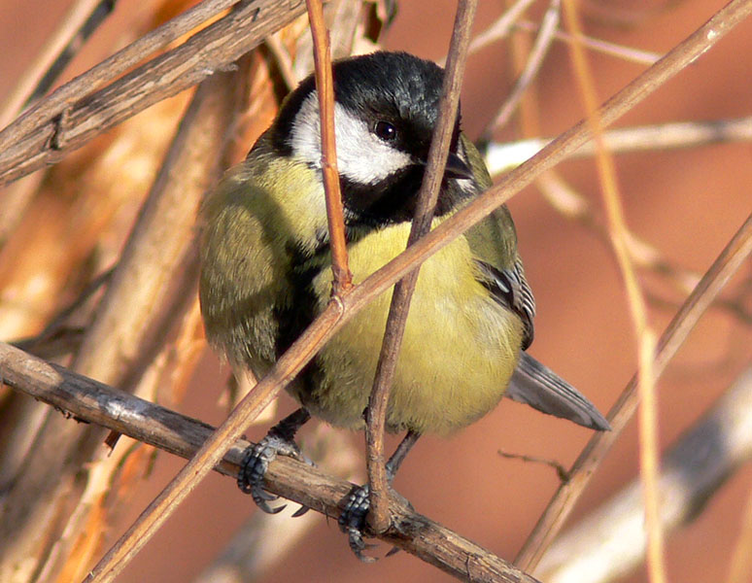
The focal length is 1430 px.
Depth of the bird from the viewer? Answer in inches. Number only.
10.8
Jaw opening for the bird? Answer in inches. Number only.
2.5
